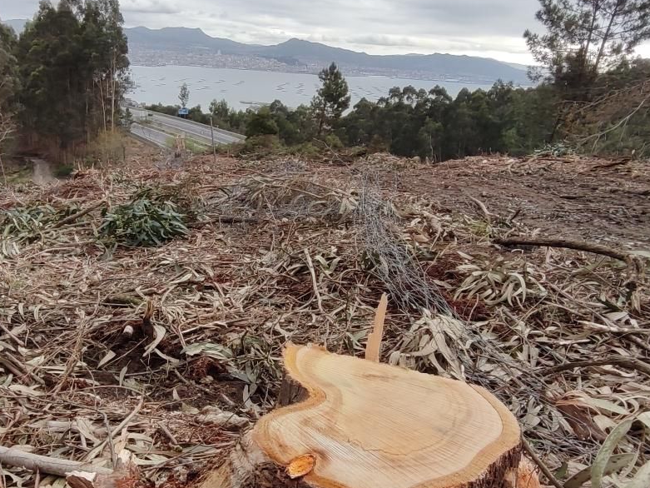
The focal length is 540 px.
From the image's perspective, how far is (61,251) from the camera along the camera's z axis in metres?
4.39

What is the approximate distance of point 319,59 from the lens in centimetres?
5855

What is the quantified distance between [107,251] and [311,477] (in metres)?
3.93

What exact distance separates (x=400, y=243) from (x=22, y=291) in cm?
255

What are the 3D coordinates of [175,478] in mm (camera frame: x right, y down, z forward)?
(-351, 544, 1158)

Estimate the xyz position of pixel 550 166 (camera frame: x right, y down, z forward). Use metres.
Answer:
(3.32, -1.05, 8.72)

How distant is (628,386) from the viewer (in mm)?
2311

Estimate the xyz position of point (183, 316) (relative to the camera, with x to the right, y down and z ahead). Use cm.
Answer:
(-78, 41, 286)

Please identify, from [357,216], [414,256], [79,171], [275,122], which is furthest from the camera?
[275,122]

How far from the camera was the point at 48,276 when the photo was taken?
12.1 ft

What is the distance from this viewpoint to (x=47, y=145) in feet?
96.4

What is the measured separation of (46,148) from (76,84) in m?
3.90

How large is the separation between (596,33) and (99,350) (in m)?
22.2

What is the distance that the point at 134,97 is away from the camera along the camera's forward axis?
3140cm

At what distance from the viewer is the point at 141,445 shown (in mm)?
1760

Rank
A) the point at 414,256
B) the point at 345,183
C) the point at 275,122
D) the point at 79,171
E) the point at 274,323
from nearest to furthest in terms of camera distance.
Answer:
the point at 274,323
the point at 414,256
the point at 345,183
the point at 79,171
the point at 275,122

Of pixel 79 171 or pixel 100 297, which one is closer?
pixel 100 297

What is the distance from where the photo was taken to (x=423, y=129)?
27420 mm

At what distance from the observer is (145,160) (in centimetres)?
1052

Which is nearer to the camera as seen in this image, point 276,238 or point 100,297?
point 100,297

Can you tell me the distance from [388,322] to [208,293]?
1152 millimetres

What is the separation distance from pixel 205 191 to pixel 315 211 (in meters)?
1.53

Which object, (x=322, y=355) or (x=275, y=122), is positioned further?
(x=275, y=122)
